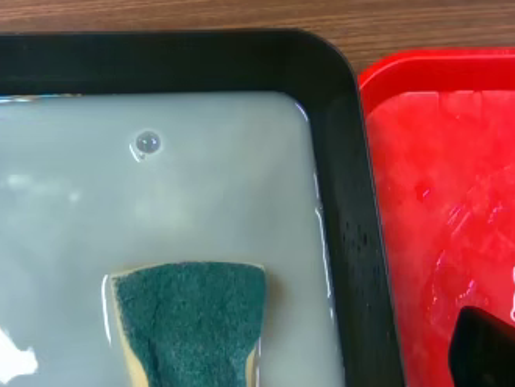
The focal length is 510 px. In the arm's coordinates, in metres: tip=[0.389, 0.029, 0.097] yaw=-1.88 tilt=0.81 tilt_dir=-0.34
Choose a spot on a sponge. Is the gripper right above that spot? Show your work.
Sponge: pixel (189, 305)
Spot straight below the gripper: (188, 339)
Gap right in the image ≈ 0.000 m
Gap up in the image ≈ 0.013 m
Image right, in the arm's axes = (cos(yaw), sin(yaw)) = (cos(-1.88), sin(-1.88)) = (-0.304, -0.953)
Image up, in the arm's axes = (-sin(yaw), cos(yaw)) = (0.953, -0.304)
Move = gap right × image right + gap up × image up = 0.000 × (-0.304, -0.953) + 0.013 × (0.953, -0.304) = (0.012, -0.004) m
New position = tip + move = (0.389, 0.029) + (0.012, -0.004) = (0.401, 0.025) m
Length of the move = √(0.012² + (-0.004)²) = 0.013 m
Lined up (within 0.02 m)? 0.013 < 0.02, so yes
